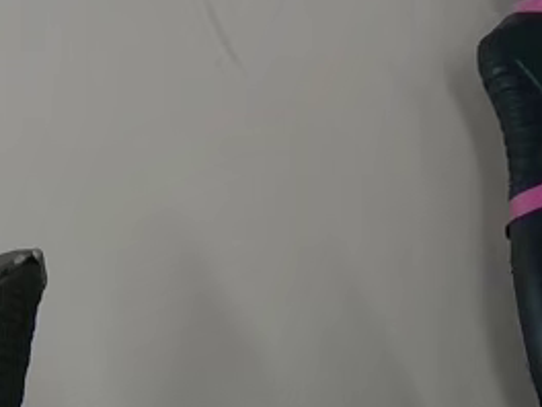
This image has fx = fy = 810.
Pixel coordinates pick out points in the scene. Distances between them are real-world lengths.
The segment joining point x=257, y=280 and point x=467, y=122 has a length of 57 mm.
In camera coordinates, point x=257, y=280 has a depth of 163 mm.
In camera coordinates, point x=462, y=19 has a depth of 180 mm.
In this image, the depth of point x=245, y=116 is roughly 174 mm.
